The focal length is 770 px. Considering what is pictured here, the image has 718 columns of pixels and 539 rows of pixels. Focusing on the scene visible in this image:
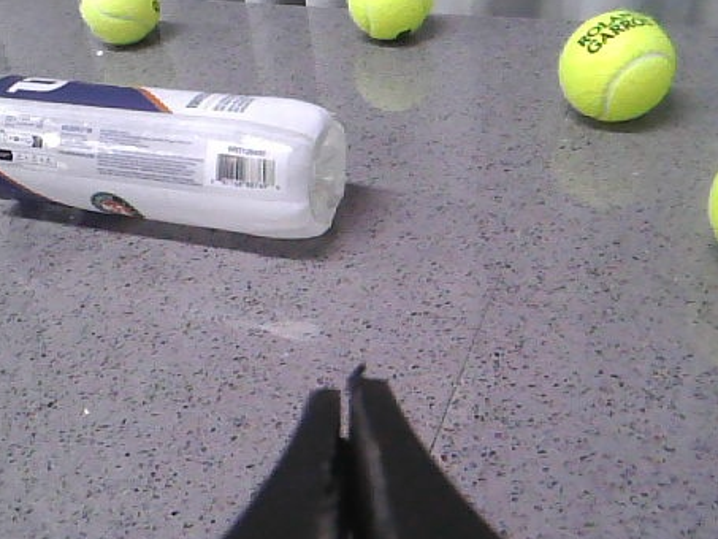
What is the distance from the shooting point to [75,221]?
0.445 meters

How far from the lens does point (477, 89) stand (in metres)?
0.531

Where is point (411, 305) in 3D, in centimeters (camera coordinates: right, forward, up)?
(2.4, 35.8, -1.6)

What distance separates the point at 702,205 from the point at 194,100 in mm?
266

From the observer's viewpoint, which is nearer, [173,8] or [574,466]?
[574,466]

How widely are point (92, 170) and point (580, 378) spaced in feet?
0.845

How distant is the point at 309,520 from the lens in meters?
0.080

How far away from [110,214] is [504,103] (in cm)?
26.0

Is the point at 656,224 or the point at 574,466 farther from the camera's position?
the point at 656,224

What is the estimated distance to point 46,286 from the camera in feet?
1.304

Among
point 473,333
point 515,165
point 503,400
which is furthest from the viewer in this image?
point 515,165

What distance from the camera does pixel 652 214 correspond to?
397mm

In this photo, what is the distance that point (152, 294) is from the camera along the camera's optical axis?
0.384m

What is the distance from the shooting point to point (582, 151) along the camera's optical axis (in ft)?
1.483

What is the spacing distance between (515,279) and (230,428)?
14.9 centimetres

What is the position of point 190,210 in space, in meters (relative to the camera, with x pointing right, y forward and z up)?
(-0.088, 0.402, 0.031)

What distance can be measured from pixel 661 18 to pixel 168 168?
0.424 m

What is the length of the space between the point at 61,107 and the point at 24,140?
26mm

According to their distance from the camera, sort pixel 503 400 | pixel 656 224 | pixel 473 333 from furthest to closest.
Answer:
pixel 656 224 > pixel 473 333 > pixel 503 400

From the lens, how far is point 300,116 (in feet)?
1.295

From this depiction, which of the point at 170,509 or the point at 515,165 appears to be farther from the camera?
the point at 515,165

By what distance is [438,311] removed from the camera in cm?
35.4

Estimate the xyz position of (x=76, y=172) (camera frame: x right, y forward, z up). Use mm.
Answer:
(-145, 397, 50)
